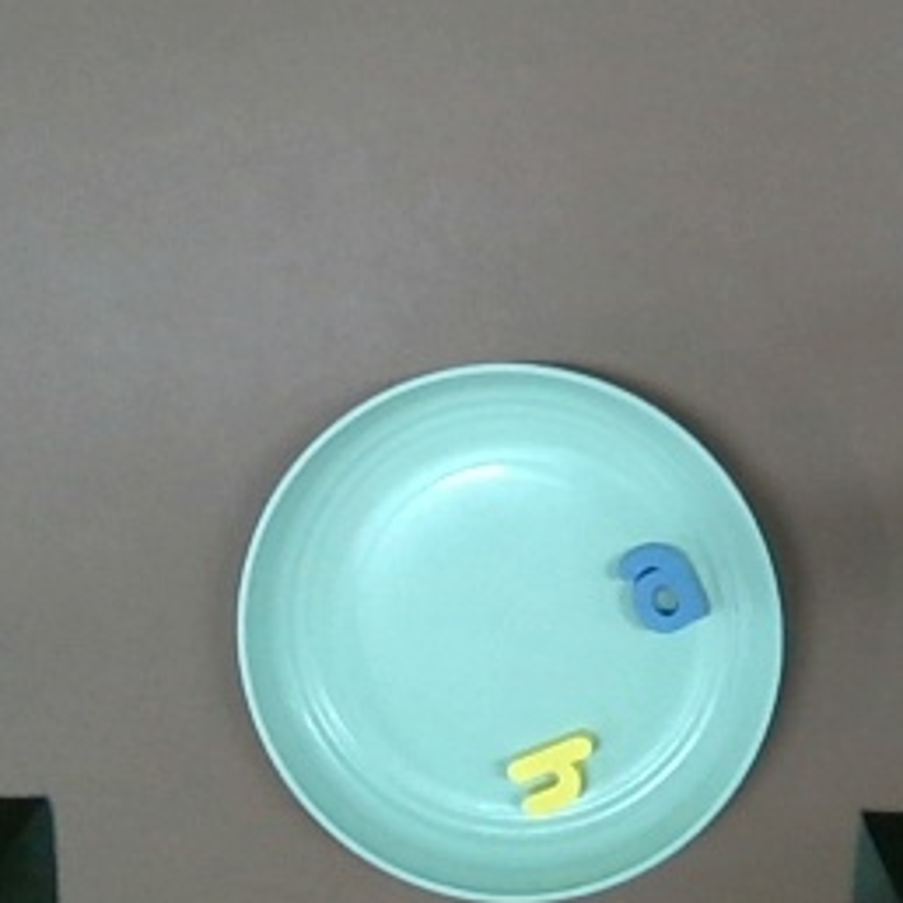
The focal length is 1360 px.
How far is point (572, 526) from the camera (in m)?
0.512
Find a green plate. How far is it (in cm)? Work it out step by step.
Location: (442, 621)
Edges: (239, 633), (782, 633)
Size in the image = 782 - 239 = 543 px
Real size: about 20.0 cm
Depth = focal length * real size / size in the image = 1360 * 20.0 / 543 = 50.1 cm
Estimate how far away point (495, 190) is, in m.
0.513
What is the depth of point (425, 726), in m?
0.521
